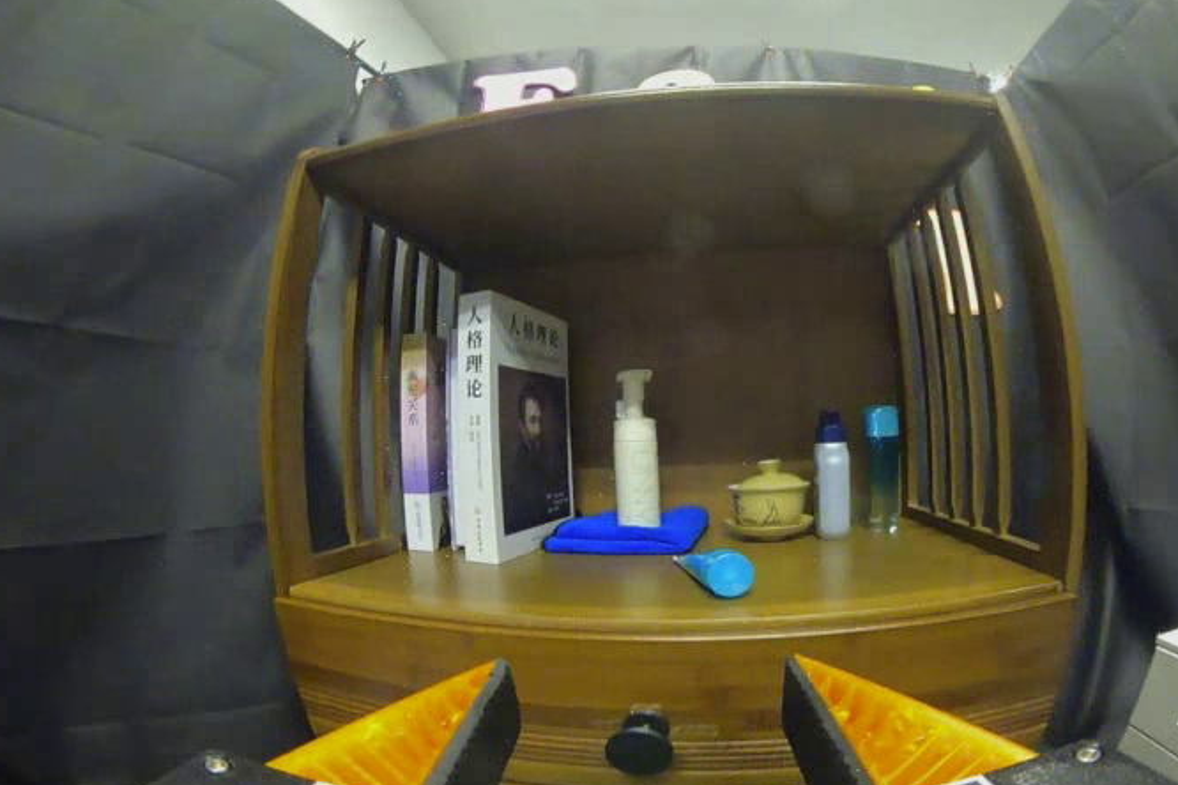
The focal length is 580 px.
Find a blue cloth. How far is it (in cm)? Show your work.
Position in the image: (586, 534)
Opposite edges: (554, 530), (704, 530)
Size in the image = 704 - 554 = 150 px
True size ≈ 14.1 cm
Distance = focal length · true size / size in the image = 580 · 14.1 / 150 = 54.5 cm
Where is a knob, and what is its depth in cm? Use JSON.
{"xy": [641, 750], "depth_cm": 25.2}
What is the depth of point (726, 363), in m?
0.68
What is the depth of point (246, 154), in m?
0.85
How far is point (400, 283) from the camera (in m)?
0.56
